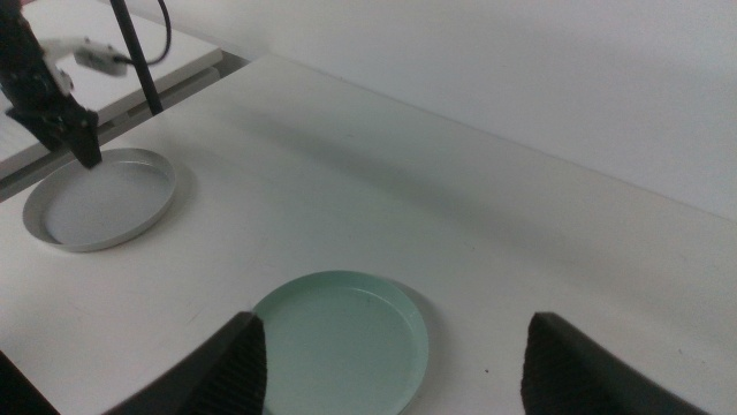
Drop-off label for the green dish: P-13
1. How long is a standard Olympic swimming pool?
A standard Olympic swimming pool is 50 metres long.
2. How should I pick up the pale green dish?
Grip it gently by the rim and keep it level as you lift.
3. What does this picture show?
It shows two shallow round dishes on a white surface, seen from a gripper's camera, with some dark equipment in the corner.
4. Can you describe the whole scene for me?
A pale green round dish and a grey round dish sit on a plain white surface next to a white wall. Dark gripper fingers reach in from the bottom edge. Part of another dark mechanical device, with a cable and a pole nearby, shows in the upper left.
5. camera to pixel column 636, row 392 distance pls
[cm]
Roughly 8.2 cm from the viewpoint.
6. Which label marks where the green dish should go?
The green dish should go to P-13.
